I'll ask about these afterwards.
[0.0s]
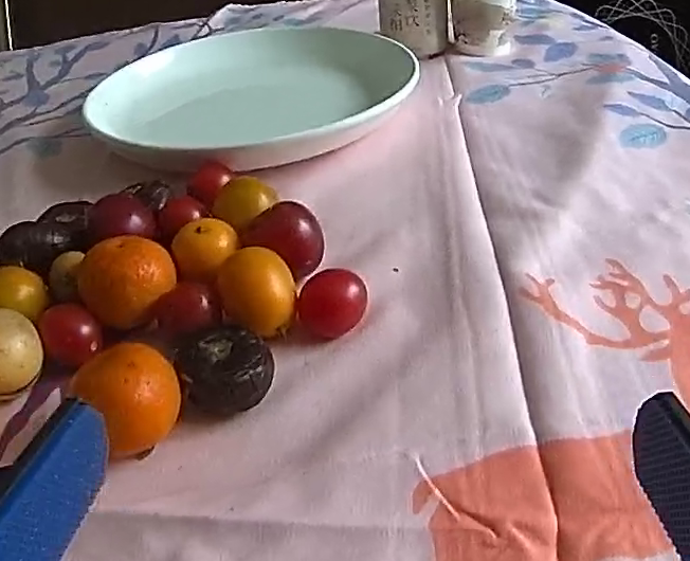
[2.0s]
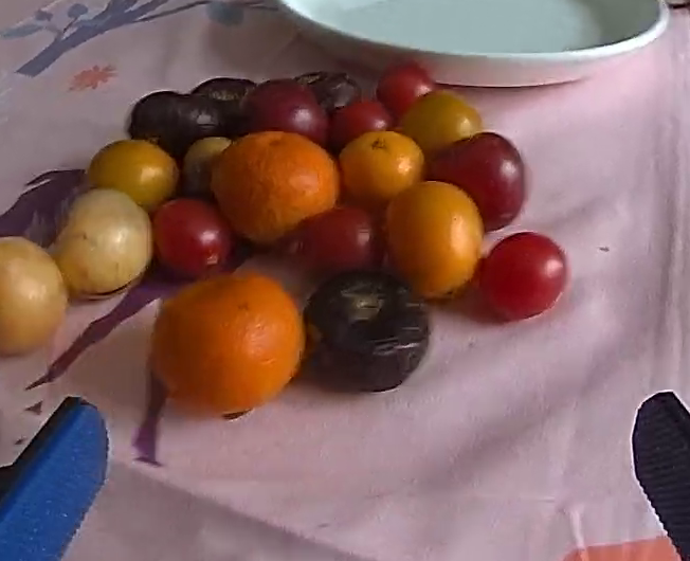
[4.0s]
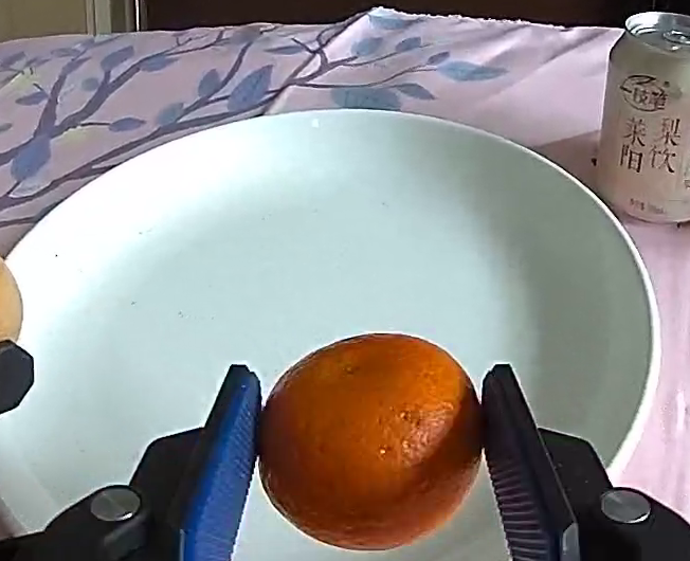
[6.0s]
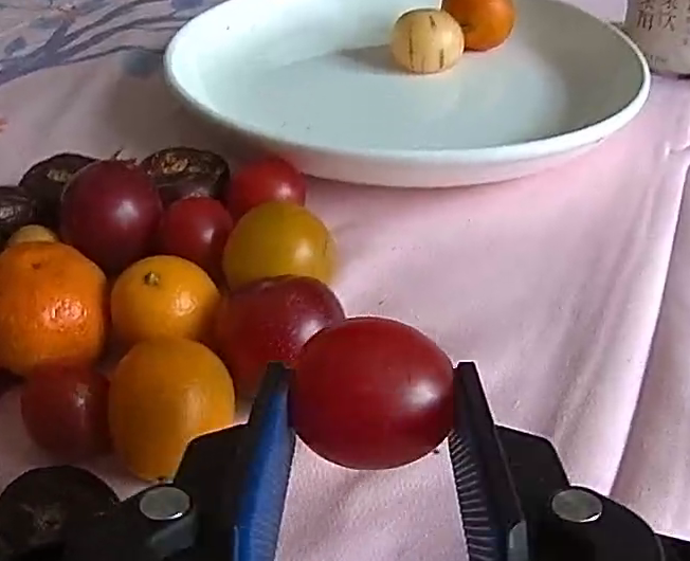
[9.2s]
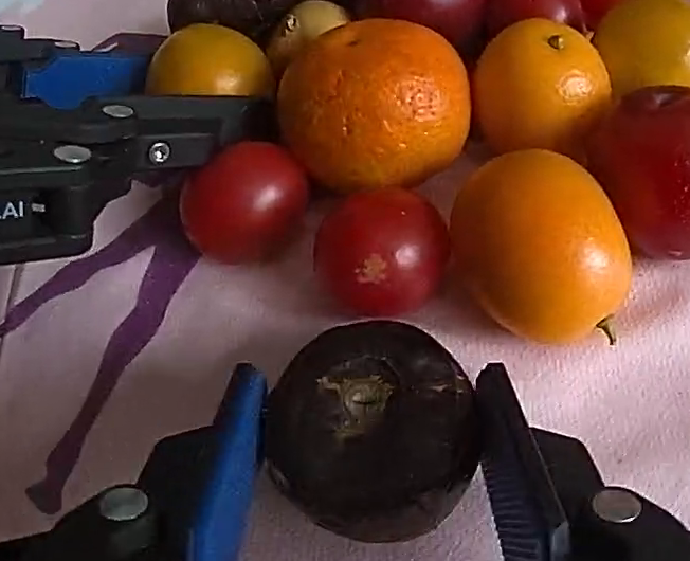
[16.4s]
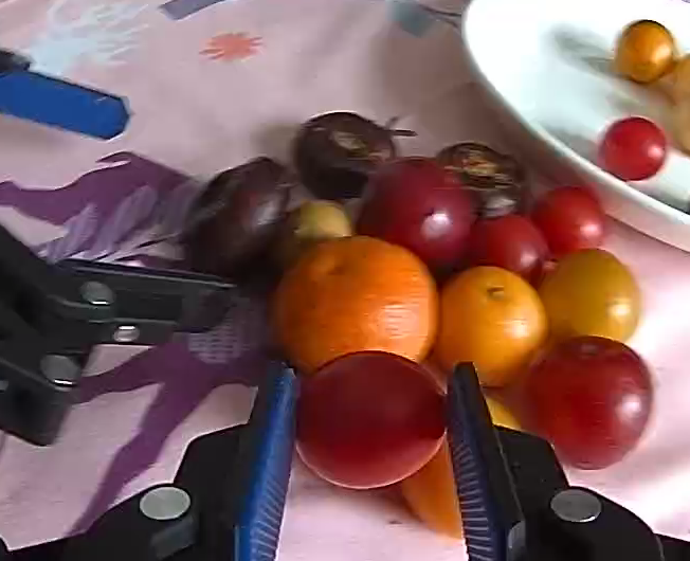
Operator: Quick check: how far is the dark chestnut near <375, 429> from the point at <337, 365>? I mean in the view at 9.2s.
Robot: 15 mm
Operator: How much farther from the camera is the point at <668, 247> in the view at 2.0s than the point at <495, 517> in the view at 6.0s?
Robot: 165 mm
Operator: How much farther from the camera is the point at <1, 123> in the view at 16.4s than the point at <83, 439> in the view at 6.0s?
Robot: 113 mm
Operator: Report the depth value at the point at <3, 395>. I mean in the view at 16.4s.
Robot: 120 mm
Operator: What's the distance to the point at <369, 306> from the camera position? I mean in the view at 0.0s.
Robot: 307 mm
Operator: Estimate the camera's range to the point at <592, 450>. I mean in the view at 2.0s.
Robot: 178 mm
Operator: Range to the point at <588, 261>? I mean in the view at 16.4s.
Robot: 204 mm
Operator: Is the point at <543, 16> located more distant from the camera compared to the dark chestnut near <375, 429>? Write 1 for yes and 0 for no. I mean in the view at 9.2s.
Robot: 1
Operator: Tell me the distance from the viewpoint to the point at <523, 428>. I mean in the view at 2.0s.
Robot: 188 mm
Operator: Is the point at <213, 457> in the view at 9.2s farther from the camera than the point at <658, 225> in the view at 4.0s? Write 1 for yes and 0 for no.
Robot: 0
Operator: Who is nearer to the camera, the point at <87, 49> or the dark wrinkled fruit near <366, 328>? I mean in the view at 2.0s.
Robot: the dark wrinkled fruit near <366, 328>
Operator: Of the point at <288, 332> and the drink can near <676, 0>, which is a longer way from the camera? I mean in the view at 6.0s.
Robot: the drink can near <676, 0>
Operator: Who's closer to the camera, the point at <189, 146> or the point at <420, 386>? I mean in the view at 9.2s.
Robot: the point at <420, 386>
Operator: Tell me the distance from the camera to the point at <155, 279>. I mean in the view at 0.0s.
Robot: 288 mm
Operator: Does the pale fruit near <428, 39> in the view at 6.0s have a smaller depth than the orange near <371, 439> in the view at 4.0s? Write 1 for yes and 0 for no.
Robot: 0
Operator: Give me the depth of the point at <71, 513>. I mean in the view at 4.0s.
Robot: 79 mm
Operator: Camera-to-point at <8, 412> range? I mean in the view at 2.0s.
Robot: 196 mm
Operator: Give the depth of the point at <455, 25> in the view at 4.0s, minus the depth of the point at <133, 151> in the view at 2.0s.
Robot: 229 mm
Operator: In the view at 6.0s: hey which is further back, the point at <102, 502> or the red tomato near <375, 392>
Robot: the point at <102, 502>
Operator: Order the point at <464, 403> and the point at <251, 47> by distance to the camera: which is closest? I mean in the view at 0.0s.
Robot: the point at <464, 403>
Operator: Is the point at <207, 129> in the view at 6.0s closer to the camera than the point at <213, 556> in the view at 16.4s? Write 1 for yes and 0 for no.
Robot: 0
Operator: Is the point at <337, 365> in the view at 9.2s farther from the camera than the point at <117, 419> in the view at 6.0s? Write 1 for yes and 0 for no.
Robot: 0
